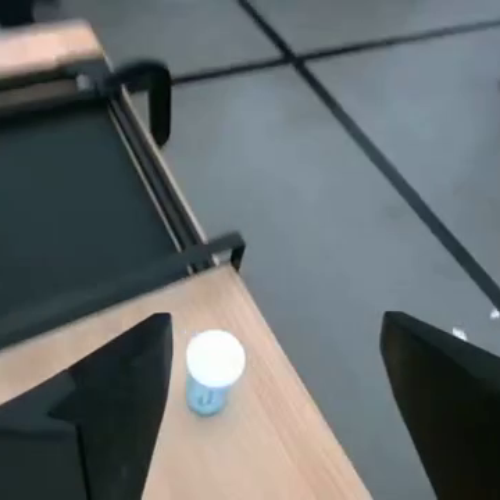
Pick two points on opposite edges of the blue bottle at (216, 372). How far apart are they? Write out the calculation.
Real size: about 2.4 cm
Edges: (186, 372), (242, 372)
Apparent size = 242 - 186 = 56 px
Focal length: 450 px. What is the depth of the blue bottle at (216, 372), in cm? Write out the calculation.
Depth = focal length * real size / apparent size = 450 * 2.4 / 56 = 19.3 cm
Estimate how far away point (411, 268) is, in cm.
158.6
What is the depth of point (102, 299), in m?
0.243
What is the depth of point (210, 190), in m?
1.662
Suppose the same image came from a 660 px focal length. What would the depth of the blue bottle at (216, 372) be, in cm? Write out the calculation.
Depth = focal length * real size / apparent size = 660 * 2.4 / 56 = 28.3 cm
